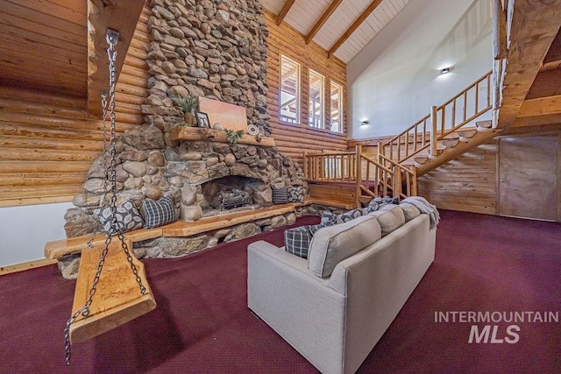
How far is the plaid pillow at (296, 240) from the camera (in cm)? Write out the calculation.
Endpoints: (303, 225), (303, 258)
Physical span ≈ 23.1 cm
Span in the image = 258 - 225 = 33 px
Focal length ≈ 230 px
Distance = focal length * physical span / span in the image = 230 * 23.1 / 33 = 161.0 cm
